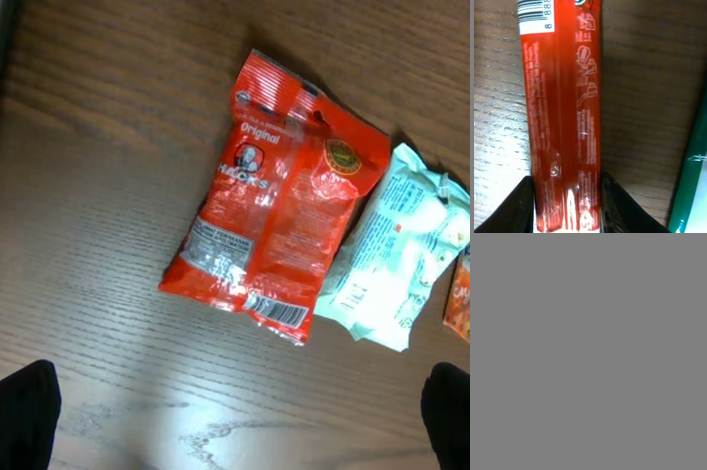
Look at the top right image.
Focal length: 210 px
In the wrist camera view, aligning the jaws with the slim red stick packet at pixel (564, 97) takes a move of 0 cm to the right and 5 cm up.
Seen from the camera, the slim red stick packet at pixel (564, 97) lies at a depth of 8 cm.
